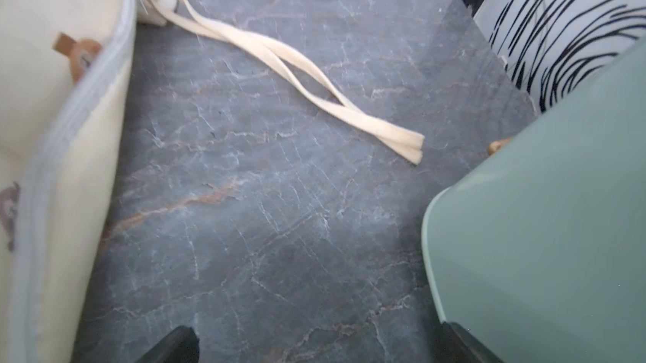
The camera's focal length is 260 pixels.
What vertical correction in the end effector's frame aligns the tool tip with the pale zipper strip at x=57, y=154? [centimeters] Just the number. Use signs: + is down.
-4.9
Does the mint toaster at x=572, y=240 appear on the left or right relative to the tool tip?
right
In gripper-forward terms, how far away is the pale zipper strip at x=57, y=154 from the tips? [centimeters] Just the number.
5.0
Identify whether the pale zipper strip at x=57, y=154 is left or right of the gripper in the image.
left
